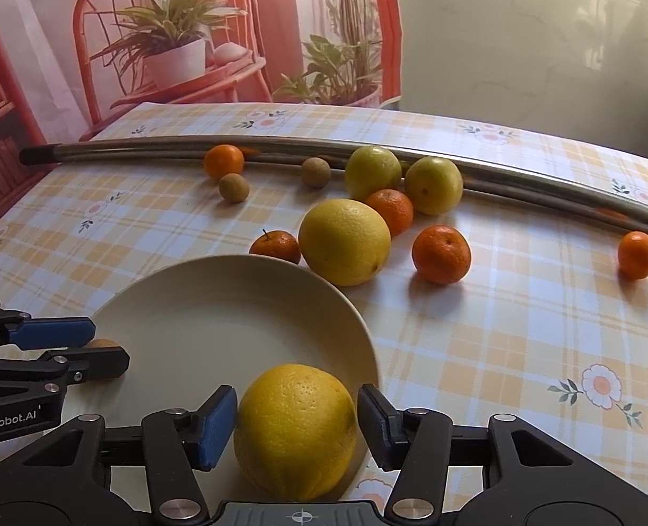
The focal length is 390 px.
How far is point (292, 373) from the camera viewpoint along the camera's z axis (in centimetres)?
13.7

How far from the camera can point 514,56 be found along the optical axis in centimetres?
109.8

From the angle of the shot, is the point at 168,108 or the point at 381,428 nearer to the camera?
the point at 381,428

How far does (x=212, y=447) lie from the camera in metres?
0.091

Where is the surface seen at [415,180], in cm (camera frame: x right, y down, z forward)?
(7.0, -6.3, 29.3)

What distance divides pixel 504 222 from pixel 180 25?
2.420ft

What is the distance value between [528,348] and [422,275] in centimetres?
8.4

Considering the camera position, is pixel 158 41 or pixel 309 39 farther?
pixel 309 39

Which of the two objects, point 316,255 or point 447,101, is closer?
point 316,255

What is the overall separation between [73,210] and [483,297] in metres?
0.423

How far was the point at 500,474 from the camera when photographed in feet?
0.207

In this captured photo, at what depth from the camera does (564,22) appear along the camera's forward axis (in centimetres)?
93.9

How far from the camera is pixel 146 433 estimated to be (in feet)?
0.252

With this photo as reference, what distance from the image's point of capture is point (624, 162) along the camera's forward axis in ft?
1.211

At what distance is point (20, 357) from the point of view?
0.244m

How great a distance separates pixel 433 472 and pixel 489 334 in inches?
7.06

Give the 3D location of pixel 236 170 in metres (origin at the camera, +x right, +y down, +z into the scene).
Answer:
(-0.082, -0.089, 0.366)
